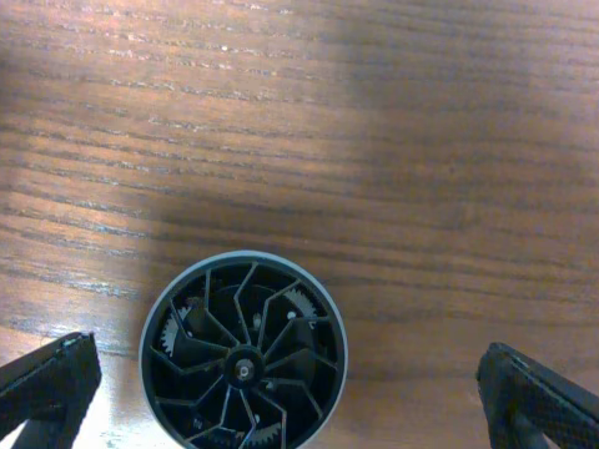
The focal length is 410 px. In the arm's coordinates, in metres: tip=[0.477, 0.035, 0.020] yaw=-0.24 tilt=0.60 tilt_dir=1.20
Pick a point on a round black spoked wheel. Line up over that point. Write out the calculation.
Round black spoked wheel: at (242, 351)
Spot straight below the gripper: (282, 368)
Error right in the picture: about -0.010 m
Error up in the picture: about 0.004 m
Picture right, in the arm's axes = (cos(yaw), sin(yaw)) = (cos(-0.24), sin(-0.24)) = (0.971, -0.238)
Picture up, in the arm's axes = (-sin(yaw), cos(yaw)) = (0.238, 0.971)
Move = error right * picture right + error up * picture up = -0.010 * (0.971, -0.238) + 0.004 * (0.238, 0.971) = (-0.009, 0.006) m
Target = tip + move = (0.477, 0.035) + (-0.009, 0.006) = (0.468, 0.041) m
Length of the move = sqrt((-0.009)^2 + 0.006^2) = 0.011 m
Lined up already (within 0.02 m)? 0.011 < 0.02, so yes
